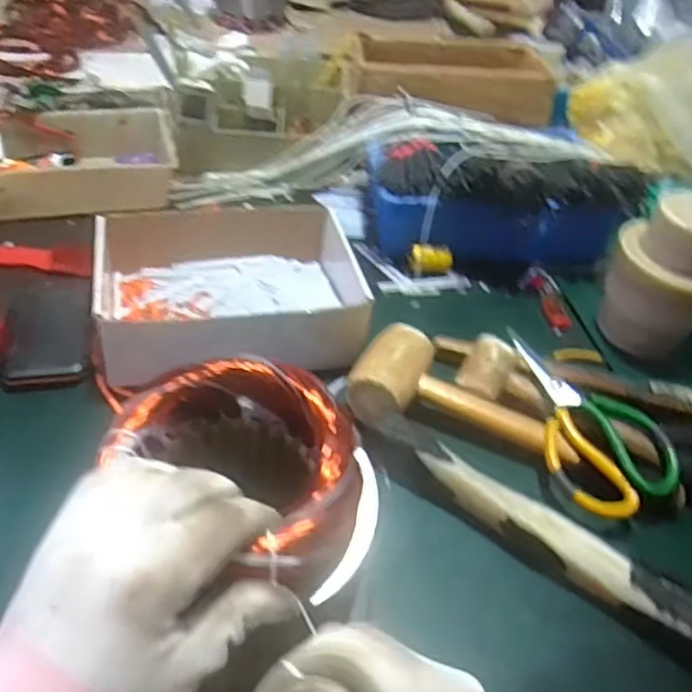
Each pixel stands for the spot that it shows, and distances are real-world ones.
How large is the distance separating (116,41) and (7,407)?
37.33 inches

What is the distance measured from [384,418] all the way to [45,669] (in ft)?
1.14

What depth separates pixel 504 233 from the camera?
32.73 inches

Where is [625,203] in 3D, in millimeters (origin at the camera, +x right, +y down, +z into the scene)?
(313, -160, 757)

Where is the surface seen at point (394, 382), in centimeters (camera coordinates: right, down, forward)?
(4.2, 3.1, 58.0)

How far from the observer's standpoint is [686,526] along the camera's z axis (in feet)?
1.80

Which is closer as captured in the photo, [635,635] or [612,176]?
[635,635]

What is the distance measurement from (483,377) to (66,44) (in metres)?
1.12

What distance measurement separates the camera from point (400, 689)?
218mm

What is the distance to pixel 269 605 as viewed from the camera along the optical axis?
0.30 metres

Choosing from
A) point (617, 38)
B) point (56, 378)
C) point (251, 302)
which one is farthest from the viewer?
point (617, 38)

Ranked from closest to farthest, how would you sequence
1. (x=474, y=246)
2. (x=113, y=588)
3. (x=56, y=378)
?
(x=113, y=588) < (x=56, y=378) < (x=474, y=246)

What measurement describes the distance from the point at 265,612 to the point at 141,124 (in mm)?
819

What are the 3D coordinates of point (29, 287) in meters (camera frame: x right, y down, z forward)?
(-0.325, -0.060, 0.694)

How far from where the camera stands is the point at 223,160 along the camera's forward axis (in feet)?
3.03

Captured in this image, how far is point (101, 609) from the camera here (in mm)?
257

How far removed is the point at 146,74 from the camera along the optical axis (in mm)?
1216

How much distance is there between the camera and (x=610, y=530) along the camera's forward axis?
55.7 cm

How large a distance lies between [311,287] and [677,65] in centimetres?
61.9

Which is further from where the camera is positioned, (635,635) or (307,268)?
(307,268)

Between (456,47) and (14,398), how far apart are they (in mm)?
819

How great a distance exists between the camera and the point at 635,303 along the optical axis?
0.70 m

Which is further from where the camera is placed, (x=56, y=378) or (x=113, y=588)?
(x=56, y=378)
